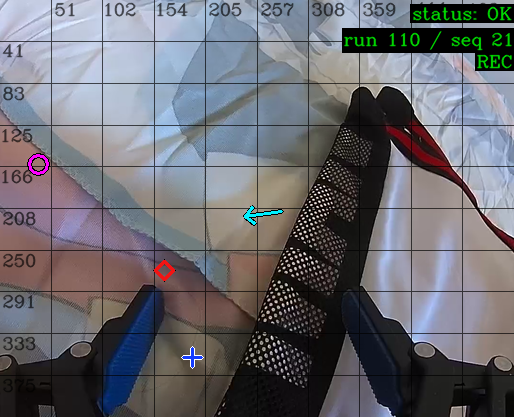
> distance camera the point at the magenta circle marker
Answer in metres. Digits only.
0.111
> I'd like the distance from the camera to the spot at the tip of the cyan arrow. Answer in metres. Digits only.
0.145
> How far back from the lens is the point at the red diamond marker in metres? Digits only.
0.118
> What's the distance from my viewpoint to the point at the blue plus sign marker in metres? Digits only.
0.106
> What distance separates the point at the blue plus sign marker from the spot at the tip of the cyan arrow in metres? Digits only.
0.071
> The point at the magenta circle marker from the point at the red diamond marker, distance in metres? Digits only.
0.081
